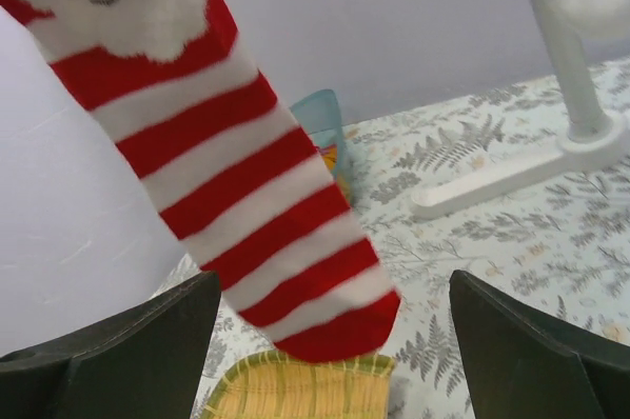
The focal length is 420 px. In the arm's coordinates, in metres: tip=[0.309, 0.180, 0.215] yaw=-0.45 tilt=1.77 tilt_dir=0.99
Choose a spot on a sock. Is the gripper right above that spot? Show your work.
Sock: pixel (143, 45)
Where the gripper would land: below the image
Error right in the image ≈ -0.021 m
Error up in the image ≈ 0.053 m
Image right, in the arm's axes = (cos(yaw), sin(yaw)) = (cos(-0.45), sin(-0.45)) = (0.900, -0.435)
Image up, in the arm's axes = (-sin(yaw), cos(yaw)) = (0.435, 0.900)
Move = error right · image right + error up · image up = -0.021 · (0.900, -0.435) + 0.053 · (0.435, 0.900) = (0.004, 0.057) m
New position = tip + move = (0.309, 0.180) + (0.004, 0.057) = (0.313, 0.237) m
Distance to move = √(0.004² + 0.057²) = 0.057 m
Lined up (within 0.02 m)? 0.057 ≥ 0.02, so no
